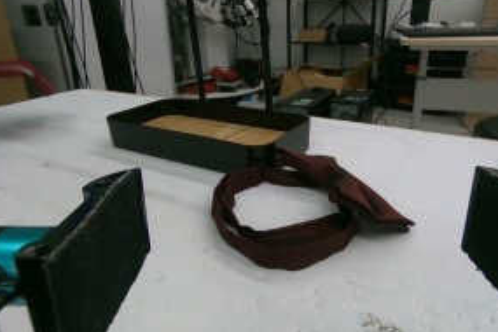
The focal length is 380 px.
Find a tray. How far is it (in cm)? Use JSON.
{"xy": [201, 140], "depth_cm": 32.5}
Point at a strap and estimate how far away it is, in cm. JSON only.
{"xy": [287, 247], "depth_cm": 20.4}
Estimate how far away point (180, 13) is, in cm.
279.2
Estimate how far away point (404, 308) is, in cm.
17.9
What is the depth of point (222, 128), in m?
0.408
